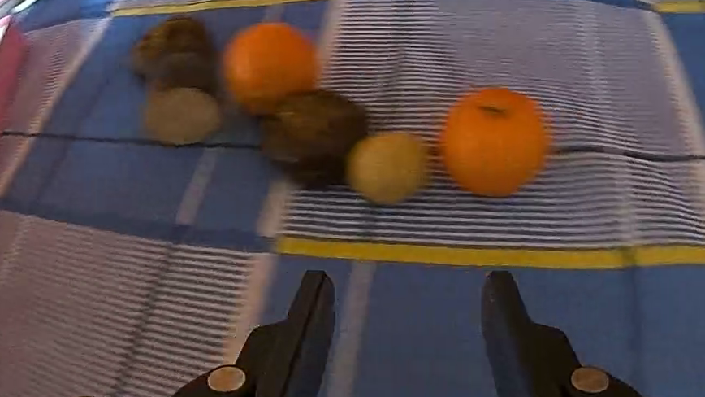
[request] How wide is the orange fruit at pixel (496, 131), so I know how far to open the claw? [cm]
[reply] 4
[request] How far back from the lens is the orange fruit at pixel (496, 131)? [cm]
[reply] 16
